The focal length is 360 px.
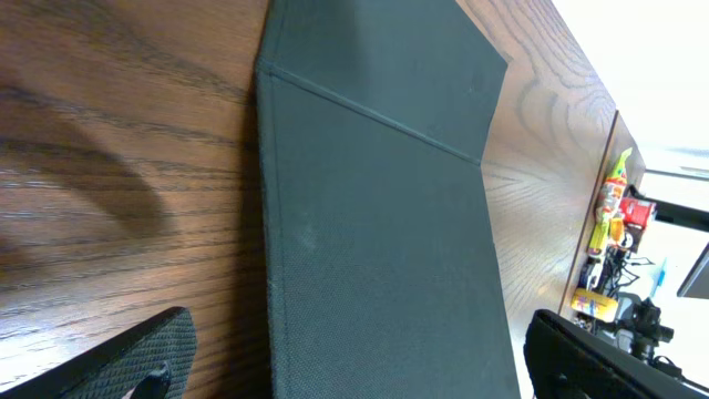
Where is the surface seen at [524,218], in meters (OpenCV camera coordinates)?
(0.190, 0.021, 0.409)

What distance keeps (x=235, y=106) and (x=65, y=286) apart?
0.071 m

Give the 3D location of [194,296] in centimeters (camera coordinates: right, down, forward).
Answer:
(-5.7, 3.4, 12.6)

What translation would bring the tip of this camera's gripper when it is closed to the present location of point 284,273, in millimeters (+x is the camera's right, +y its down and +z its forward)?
(-22, -11, 18)

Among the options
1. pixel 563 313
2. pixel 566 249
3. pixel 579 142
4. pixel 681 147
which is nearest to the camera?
pixel 579 142

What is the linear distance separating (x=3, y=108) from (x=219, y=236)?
66 mm

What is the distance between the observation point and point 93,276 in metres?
0.101

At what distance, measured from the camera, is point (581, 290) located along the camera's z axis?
3.028 ft

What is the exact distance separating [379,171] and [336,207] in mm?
37

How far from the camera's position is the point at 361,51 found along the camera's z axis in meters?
0.155

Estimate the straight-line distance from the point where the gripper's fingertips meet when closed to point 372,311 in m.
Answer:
0.049

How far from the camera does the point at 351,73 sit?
15.4cm

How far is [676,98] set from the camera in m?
0.622

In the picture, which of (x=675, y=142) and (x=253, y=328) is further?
(x=675, y=142)

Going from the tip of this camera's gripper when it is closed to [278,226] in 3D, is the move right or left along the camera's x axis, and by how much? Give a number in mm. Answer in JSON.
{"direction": "left", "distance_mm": 24}

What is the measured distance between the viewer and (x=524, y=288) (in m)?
0.496

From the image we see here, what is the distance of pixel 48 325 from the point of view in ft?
0.314

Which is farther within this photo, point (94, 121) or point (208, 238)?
point (208, 238)

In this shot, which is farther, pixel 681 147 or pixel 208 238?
pixel 681 147

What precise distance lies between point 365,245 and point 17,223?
106 mm

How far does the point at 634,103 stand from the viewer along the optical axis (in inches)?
26.72

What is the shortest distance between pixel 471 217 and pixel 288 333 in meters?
0.167

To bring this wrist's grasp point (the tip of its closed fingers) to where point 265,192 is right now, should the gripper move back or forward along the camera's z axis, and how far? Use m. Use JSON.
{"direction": "forward", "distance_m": 0.020}

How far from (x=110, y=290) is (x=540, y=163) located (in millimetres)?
410

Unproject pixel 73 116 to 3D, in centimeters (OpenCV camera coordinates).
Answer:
(-7.1, -2.1, 8.9)

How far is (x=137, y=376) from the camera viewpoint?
7.4 centimetres

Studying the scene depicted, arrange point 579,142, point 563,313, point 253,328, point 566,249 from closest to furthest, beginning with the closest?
point 253,328, point 579,142, point 566,249, point 563,313
